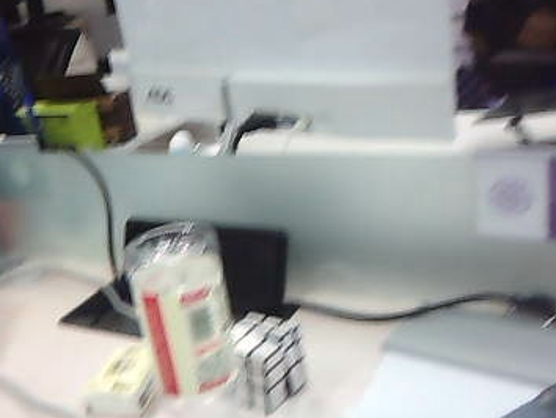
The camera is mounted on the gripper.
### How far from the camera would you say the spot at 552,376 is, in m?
Around 0.619 m.

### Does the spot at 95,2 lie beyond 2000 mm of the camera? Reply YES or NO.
YES.

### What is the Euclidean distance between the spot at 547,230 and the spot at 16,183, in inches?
Around 26.4 in, point to point.

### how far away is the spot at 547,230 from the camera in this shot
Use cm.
67.0 cm or so.

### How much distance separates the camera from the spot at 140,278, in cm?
Close to 46.7 cm.

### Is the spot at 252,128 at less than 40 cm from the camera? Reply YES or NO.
NO.

